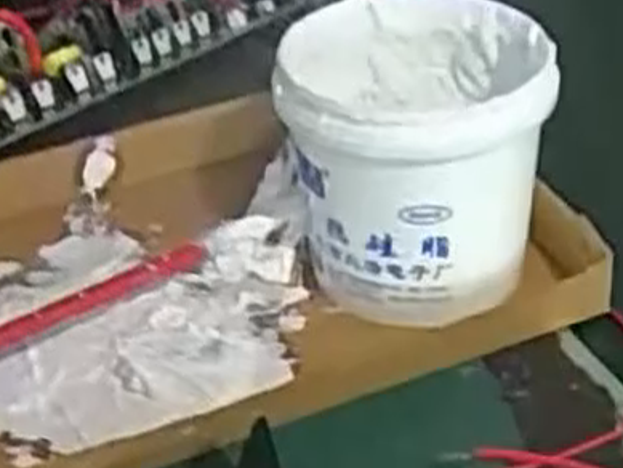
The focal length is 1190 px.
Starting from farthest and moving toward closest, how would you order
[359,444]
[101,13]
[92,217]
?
1. [101,13]
2. [92,217]
3. [359,444]

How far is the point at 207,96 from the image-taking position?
671 millimetres

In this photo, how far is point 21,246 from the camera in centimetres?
64.5

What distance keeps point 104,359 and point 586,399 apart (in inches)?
8.82

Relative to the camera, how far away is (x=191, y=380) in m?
0.533

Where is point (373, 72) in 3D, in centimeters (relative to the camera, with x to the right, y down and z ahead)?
(3.1, -8.0, 60.1)

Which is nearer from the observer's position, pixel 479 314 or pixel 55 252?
pixel 479 314

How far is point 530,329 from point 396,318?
6.4cm

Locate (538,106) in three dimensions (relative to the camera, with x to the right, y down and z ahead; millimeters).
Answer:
(97, -55, 509)

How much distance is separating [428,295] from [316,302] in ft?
0.210

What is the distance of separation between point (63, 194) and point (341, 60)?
183 millimetres

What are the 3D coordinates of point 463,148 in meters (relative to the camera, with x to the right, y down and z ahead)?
(0.063, -0.036, 0.496)

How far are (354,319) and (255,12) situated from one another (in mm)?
262

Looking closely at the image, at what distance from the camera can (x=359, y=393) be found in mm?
539

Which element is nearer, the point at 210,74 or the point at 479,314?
the point at 479,314

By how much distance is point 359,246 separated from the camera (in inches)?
21.37

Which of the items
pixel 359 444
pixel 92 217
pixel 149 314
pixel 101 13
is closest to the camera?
pixel 359 444

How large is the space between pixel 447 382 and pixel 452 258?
5.6cm

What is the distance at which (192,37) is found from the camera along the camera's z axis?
2.345ft

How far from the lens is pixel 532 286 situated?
535 mm

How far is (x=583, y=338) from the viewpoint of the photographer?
0.555 meters

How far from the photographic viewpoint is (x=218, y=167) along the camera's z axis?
0.686 m

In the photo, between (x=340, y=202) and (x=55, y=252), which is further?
(x=55, y=252)
